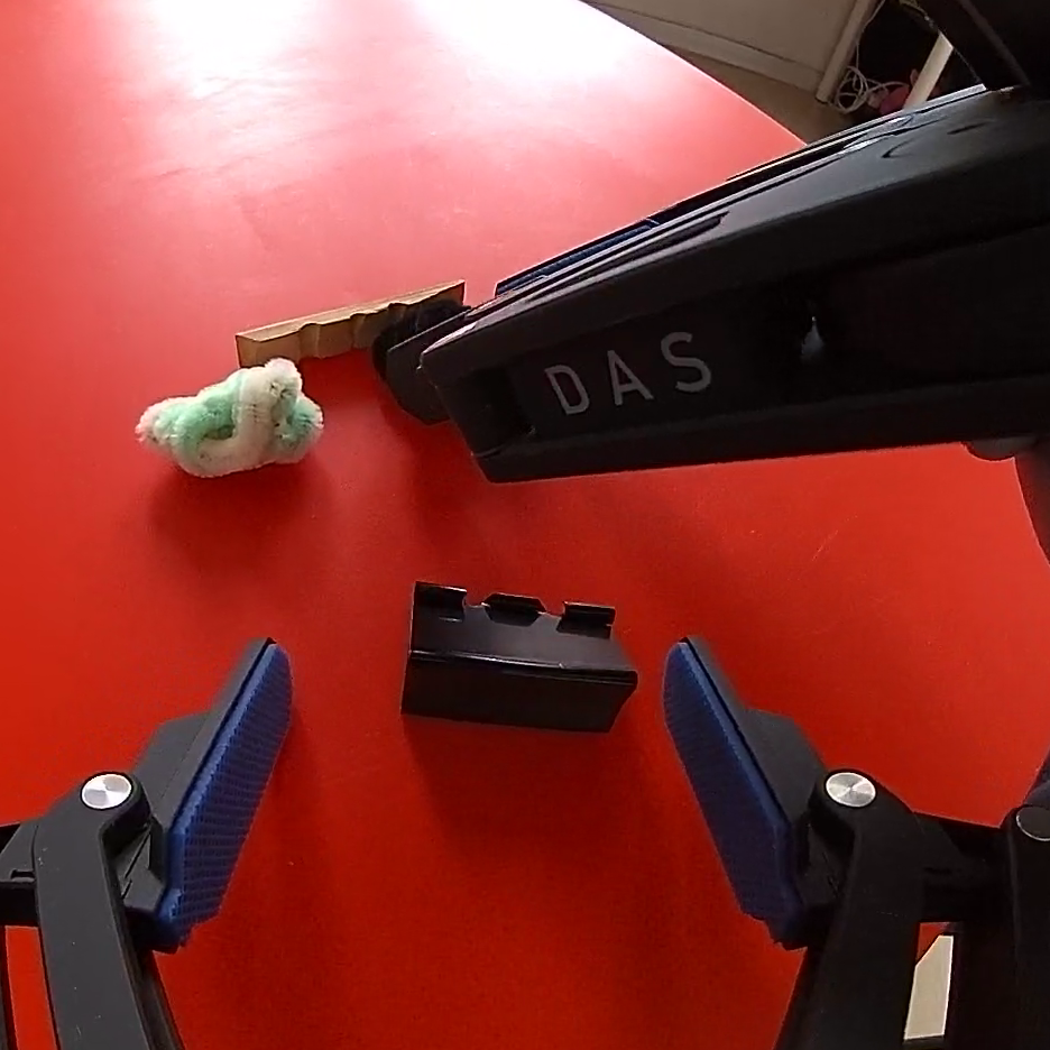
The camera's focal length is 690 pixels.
Which 3D move takes the notched wooden strip at (338, 334) to the green-and-white fuzzy wad at (237, 435), stated as camera left/right, up/down and forward/back distances? No need to be exact.
left by 15 mm, down by 28 mm and back by 32 mm
Taking the black notched plastic block at (517, 665) as the fixed target, in which direction, right or left, must the notched wooden strip travel within the frame?
right
Is the black notched plastic block at (517, 665) too wide to fit in a gripper that opens to 50 mm?
no
What depth direction, closer to the camera or farther from it, takes the notched wooden strip to the black notched plastic block at (517, 665)?
closer
